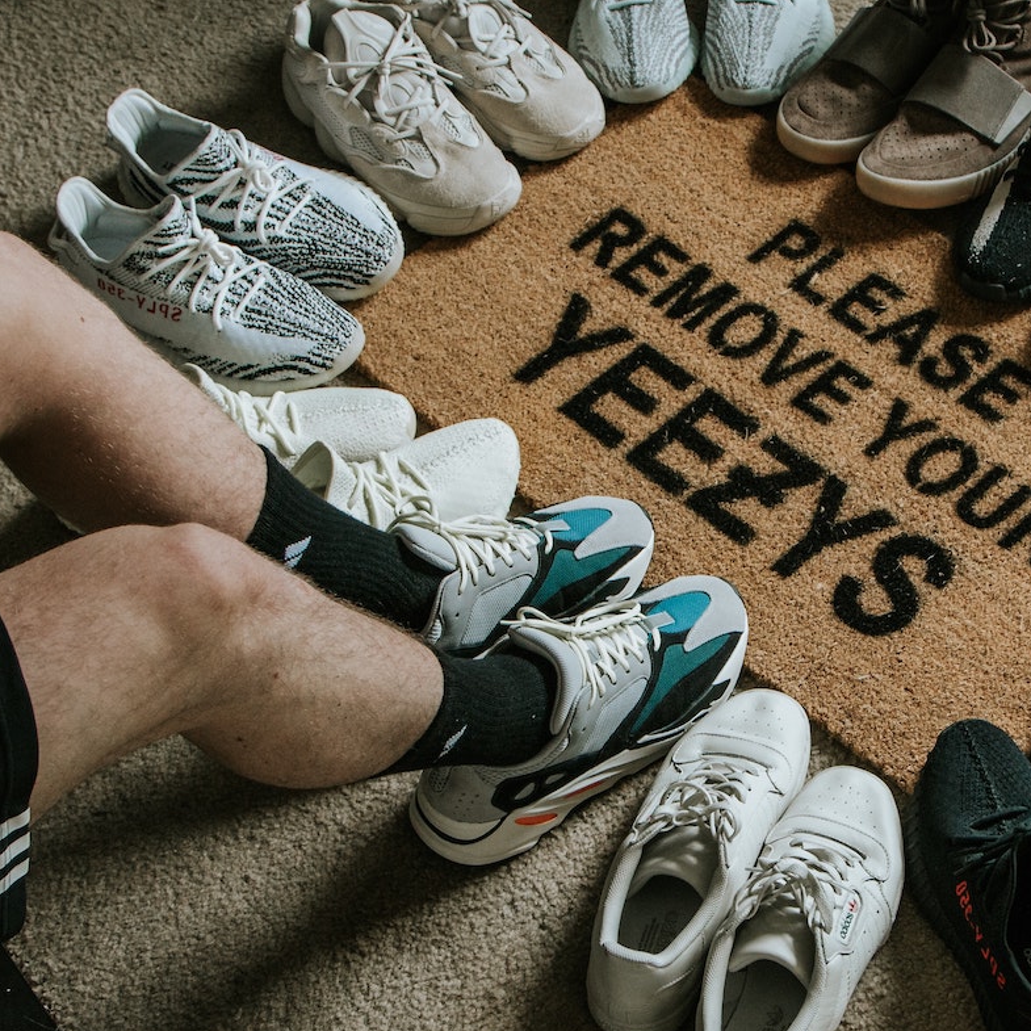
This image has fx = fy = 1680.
In this picture, how far from the camera is the white leather sneaker at x=692, y=859? Tell me briefly.
Answer:
112.5 cm or so.
